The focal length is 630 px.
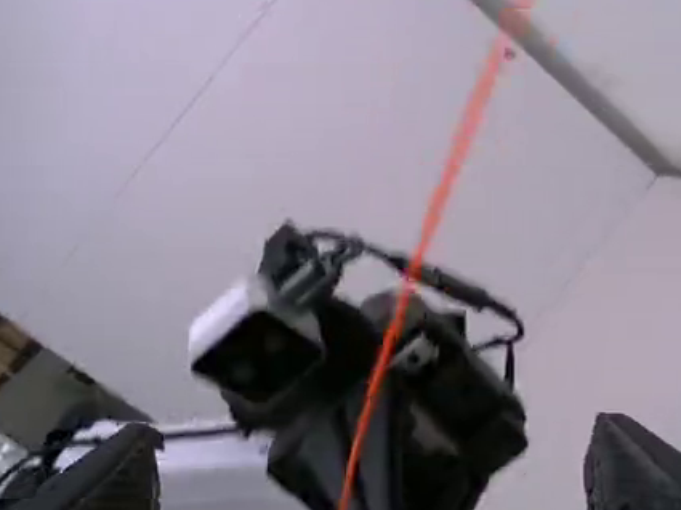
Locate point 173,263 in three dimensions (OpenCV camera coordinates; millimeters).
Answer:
(-238, 12, 916)

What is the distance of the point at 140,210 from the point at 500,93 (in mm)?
546

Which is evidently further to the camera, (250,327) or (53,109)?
(53,109)

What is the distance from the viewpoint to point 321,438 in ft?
0.847

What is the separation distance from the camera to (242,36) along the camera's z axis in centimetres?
86.3

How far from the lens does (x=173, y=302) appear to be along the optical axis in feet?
3.040

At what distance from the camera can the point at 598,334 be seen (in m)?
0.821

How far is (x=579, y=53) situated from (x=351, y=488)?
2.590ft

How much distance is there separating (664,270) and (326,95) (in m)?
0.512

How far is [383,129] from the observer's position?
0.903m

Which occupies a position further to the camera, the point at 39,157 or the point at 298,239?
the point at 39,157

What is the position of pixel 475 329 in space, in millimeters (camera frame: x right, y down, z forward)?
(208, 114, 969)

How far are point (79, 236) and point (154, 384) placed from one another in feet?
0.788

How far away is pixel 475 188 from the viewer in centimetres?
92.8

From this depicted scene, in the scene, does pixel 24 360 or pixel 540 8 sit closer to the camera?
pixel 540 8

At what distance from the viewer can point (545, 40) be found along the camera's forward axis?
889 mm

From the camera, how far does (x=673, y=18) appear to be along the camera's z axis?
2.012 feet

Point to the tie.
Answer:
(454,161)
